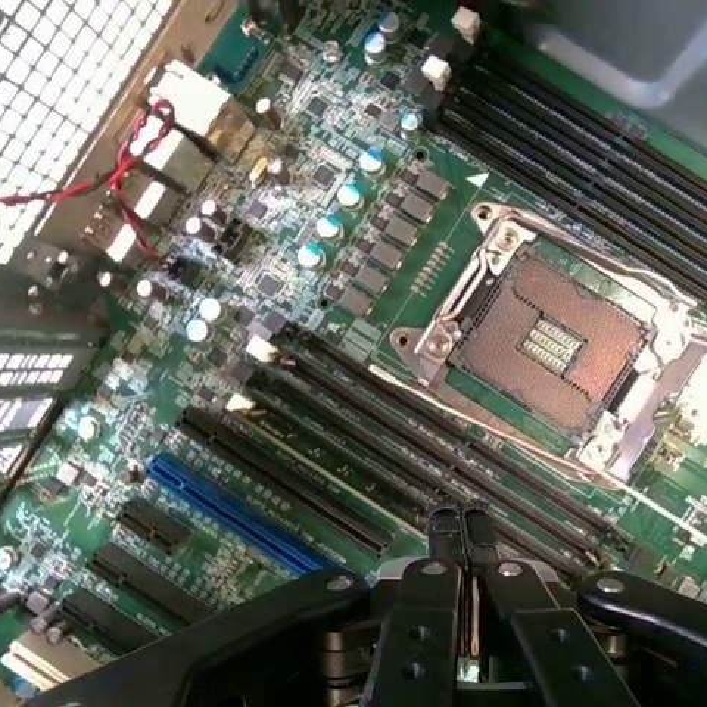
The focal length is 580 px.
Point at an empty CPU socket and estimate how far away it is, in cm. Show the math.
Location: (557, 339)
Edges: (486, 304), (619, 386)
Apparent span = √((619 − 486)² + (386 − 304)²) = 156 px
Real span ≈ 5.7 cm
Depth = focal length × real span ÷ apparent span = 580 × 5.7 ÷ 156 = 21.2 cm
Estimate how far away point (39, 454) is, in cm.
21.9
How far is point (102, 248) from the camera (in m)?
0.204
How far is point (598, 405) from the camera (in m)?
0.212
